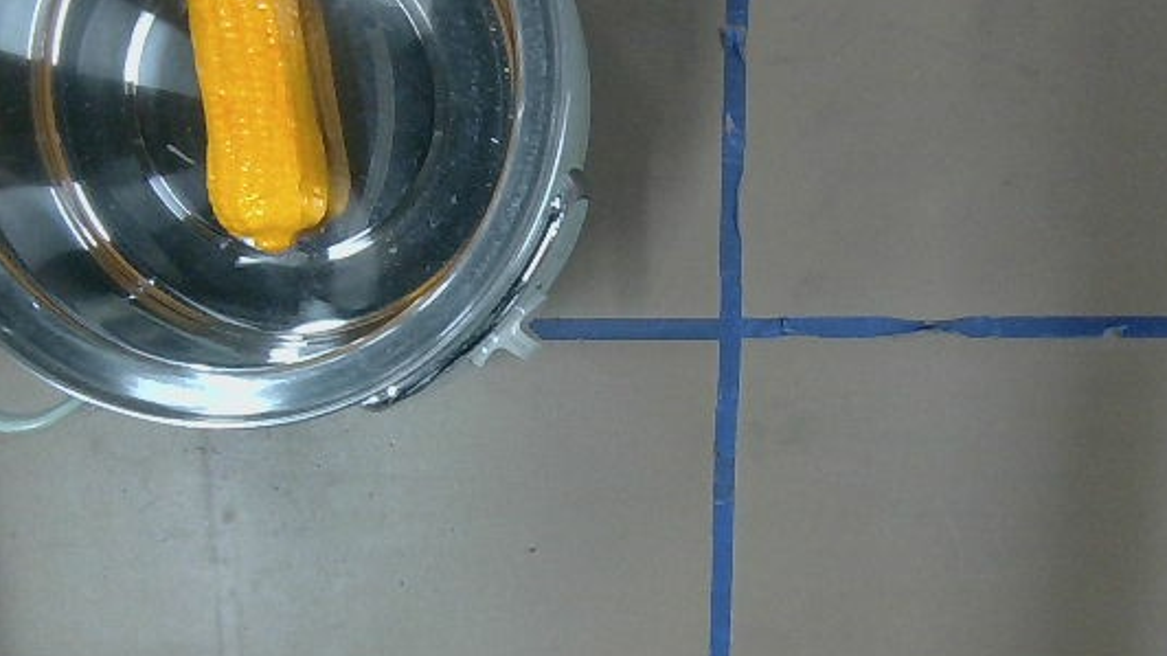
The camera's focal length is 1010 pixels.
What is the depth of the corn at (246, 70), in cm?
38.6
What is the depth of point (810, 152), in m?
0.457
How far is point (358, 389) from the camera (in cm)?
36.0
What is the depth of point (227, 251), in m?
0.444
